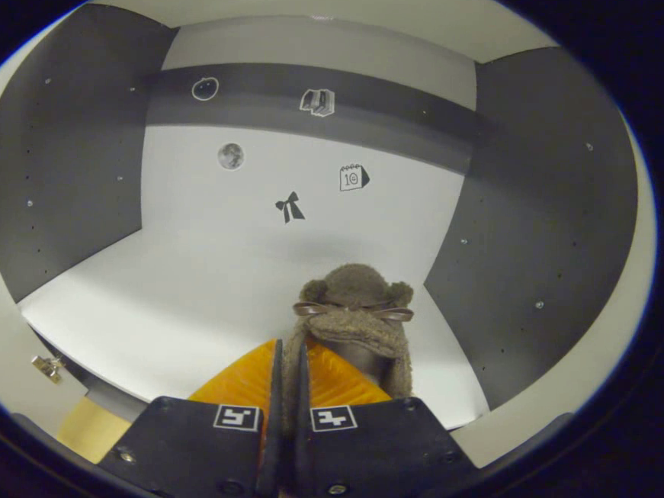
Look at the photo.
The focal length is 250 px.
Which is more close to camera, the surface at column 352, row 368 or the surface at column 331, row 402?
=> Between the surface at column 331, row 402 and the surface at column 352, row 368, the nearer to the camera turns out to be the surface at column 331, row 402.
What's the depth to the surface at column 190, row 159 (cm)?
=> The estimated depth of the surface at column 190, row 159 from the camera is 26.1 centimeters.
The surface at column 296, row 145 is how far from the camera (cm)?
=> The estimated depth of the surface at column 296, row 145 from the camera is 26.4 centimeters.
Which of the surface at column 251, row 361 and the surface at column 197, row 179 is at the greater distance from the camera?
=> Of the two, the surface at column 251, row 361 and the surface at column 197, row 179, the farther is the surface at column 197, row 179.
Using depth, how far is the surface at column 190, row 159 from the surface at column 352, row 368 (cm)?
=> The vector from the surface at column 190, row 159 to the surface at column 352, row 368 has a length of 31.8 centimeters.
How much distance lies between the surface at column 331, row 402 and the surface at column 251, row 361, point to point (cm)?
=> The surface at column 331, row 402 and the surface at column 251, row 361 are 5.2 centimeters apart.
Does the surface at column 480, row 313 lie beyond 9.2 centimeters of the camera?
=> Yes.
